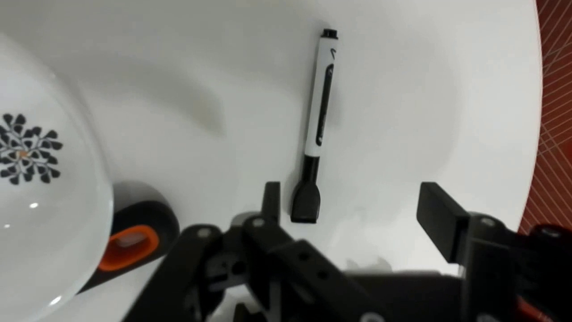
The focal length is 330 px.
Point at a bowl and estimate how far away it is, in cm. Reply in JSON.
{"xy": [73, 215], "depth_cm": 19.5}
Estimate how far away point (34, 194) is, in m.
0.196
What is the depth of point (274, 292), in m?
0.102
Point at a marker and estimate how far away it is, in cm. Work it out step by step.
Pixel: (319, 100)
Edge pixels: (303, 222), (332, 29)
Apparent size = √((332 - 303)² + (222 - 29)²) = 195 px
Real size ≈ 12.7 cm
Distance from the camera = focal length × real size / apparent size = 330 × 12.7 / 195 = 21.5 cm
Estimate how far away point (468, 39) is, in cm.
21.2
